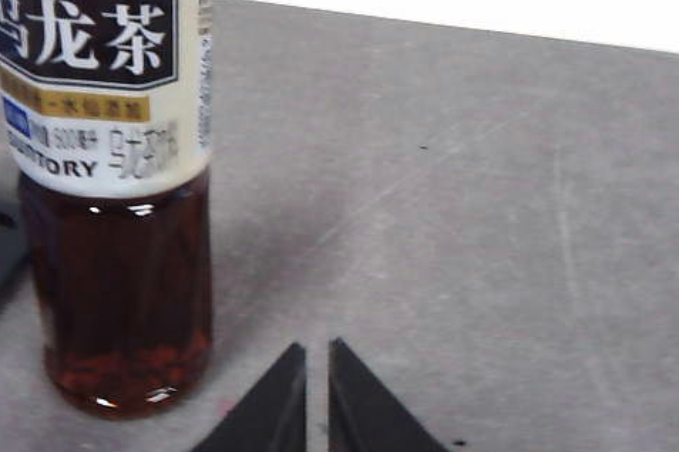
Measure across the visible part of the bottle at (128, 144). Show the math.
True span ≈ 5.7 cm
Endpoints: (10, 144), (208, 144)
Apparent span = 208 - 10 = 198 px
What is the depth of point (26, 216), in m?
0.205
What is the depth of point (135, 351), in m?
0.225
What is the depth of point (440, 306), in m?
0.315
